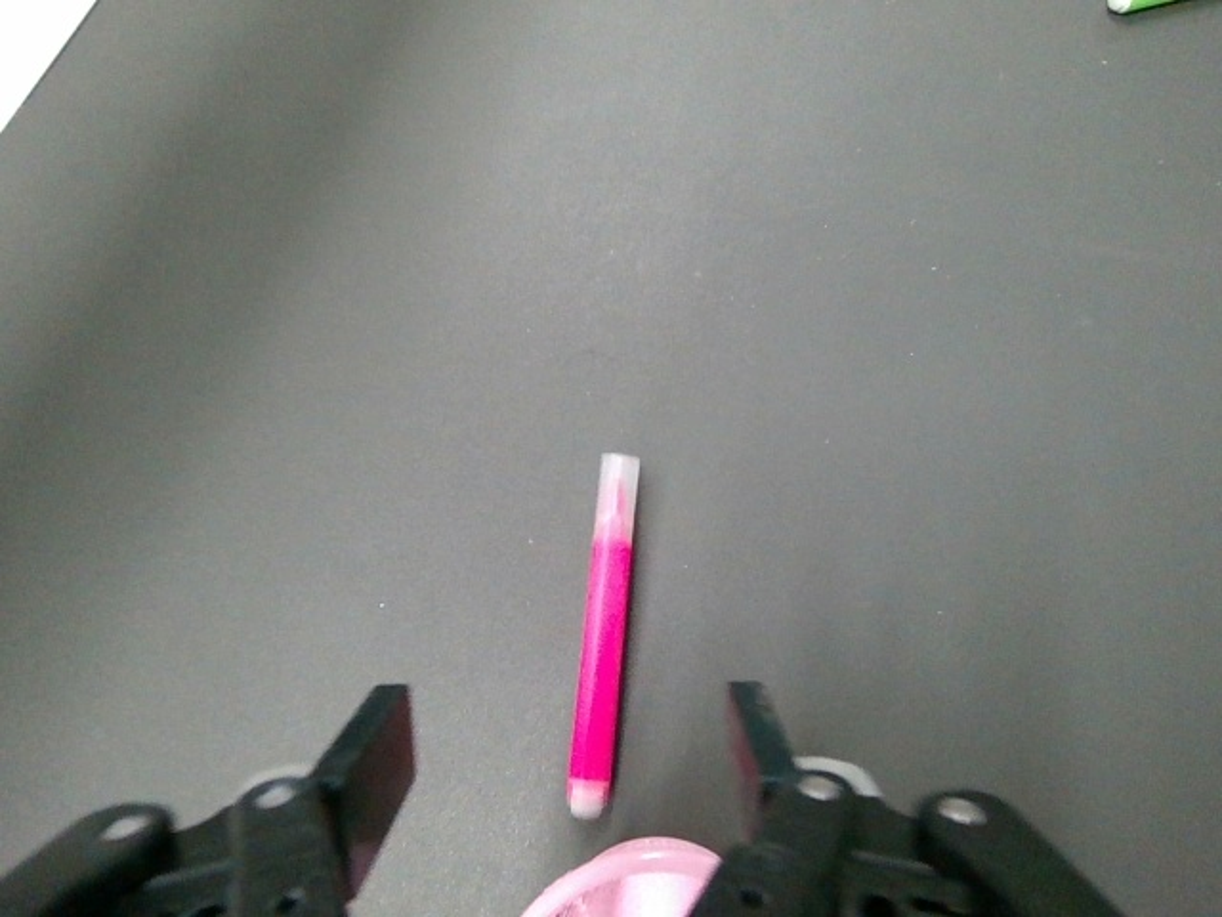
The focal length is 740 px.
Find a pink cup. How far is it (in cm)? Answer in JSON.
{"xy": [652, 877], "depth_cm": 18.0}
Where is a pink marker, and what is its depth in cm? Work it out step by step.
Pixel: (596, 715)
Opposite edges: (586, 819), (621, 455)
Apparent size = sqrt((621 - 586)^2 + (819 - 455)^2) = 366 px
Real size ≈ 14.5 cm
Distance = focal length * real size / apparent size = 740 * 14.5 / 366 = 29.3 cm
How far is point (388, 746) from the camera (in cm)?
14.4
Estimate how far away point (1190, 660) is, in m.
0.28
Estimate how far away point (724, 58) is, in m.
0.42
